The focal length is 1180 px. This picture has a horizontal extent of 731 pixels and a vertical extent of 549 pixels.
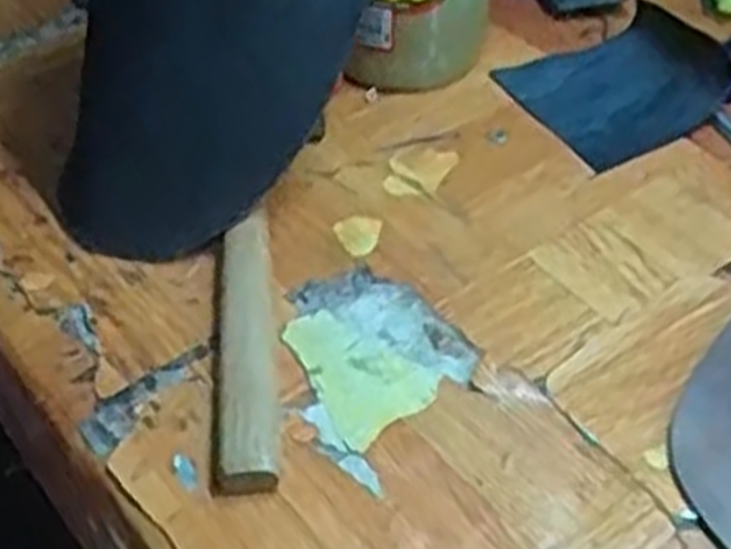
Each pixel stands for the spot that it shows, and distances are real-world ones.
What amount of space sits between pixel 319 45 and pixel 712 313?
0.698 ft

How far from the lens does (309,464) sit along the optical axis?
47.7 centimetres

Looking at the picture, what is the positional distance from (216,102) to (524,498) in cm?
21.8

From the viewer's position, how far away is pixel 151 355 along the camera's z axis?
0.520 meters

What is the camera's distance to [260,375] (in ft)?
1.640

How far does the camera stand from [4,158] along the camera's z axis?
630mm

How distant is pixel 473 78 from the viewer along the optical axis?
67.0cm

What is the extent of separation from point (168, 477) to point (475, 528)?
12.2 centimetres

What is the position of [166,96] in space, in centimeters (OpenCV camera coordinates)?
(-9.1, -8.1, 53.0)

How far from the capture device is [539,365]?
1.672ft

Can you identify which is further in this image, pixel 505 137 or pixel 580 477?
pixel 505 137

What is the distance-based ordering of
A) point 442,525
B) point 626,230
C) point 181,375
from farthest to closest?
point 626,230, point 181,375, point 442,525

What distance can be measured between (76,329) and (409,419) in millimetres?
160

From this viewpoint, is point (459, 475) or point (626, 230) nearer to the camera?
point (459, 475)

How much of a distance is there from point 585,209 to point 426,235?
3.19 inches

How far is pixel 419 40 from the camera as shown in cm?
65.3

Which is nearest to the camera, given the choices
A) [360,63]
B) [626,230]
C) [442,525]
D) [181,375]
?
[442,525]

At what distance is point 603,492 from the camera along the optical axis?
0.469 m

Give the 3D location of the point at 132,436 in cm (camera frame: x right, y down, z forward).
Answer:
(-9.6, 6.7, 48.5)

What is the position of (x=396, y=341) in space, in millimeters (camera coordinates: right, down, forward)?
(13, 29, 523)

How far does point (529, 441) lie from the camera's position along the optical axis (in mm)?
484

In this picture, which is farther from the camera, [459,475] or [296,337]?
[296,337]

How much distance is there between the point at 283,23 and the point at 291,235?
0.341 ft
